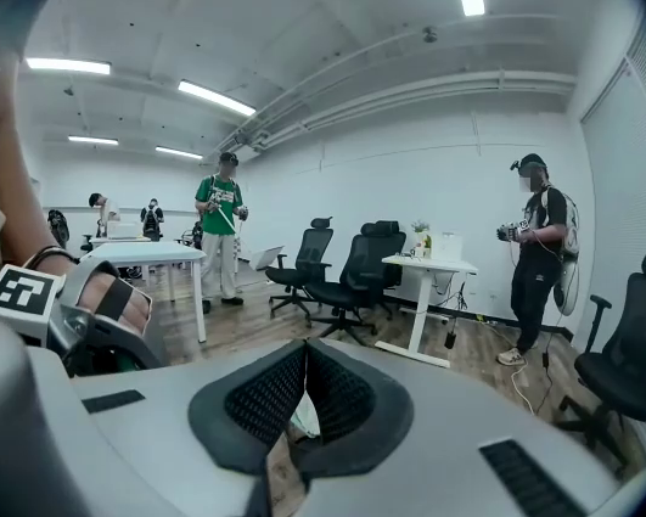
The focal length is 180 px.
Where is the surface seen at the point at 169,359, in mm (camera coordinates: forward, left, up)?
(958, 1053, -728)

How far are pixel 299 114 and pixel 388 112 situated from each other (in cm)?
164.3

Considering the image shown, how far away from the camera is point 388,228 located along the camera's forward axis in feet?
5.524

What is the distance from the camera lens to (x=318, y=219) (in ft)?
7.482

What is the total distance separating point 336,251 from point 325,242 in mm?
883

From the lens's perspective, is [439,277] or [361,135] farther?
[361,135]

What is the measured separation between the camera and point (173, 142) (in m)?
3.271

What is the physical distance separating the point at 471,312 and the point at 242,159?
5.306 metres

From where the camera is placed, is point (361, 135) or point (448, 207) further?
point (361, 135)

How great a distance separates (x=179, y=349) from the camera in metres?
1.080

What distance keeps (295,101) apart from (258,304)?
3.198 m

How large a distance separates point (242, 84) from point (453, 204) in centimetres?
351.9

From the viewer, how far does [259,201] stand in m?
4.042

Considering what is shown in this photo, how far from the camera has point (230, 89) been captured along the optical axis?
7.298 ft

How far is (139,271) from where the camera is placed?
2.460m

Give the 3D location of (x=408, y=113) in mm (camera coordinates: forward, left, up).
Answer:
(2035, -1227, 1995)

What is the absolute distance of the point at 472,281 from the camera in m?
1.832

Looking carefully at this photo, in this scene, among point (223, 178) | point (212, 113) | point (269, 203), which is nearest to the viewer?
point (223, 178)

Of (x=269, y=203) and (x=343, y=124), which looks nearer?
(x=343, y=124)

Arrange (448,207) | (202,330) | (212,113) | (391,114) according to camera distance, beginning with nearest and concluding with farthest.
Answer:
1. (202,330)
2. (448,207)
3. (391,114)
4. (212,113)

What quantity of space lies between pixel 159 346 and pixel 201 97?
3.734 m

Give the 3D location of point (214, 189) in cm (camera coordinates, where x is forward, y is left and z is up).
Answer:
(159.1, 108.2, 69.2)

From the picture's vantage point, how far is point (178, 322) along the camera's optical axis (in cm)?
141.9
